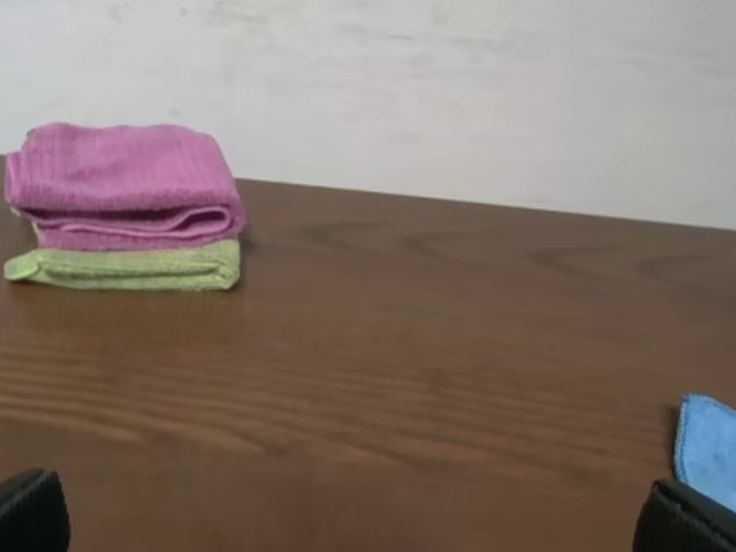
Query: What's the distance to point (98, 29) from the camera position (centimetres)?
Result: 56.2 cm
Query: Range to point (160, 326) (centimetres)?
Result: 40.2 cm
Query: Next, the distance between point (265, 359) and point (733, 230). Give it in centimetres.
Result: 52.1 cm
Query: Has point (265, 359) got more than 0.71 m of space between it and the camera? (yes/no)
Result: no
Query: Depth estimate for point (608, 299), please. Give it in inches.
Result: 19.6 in
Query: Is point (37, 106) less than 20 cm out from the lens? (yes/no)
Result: no
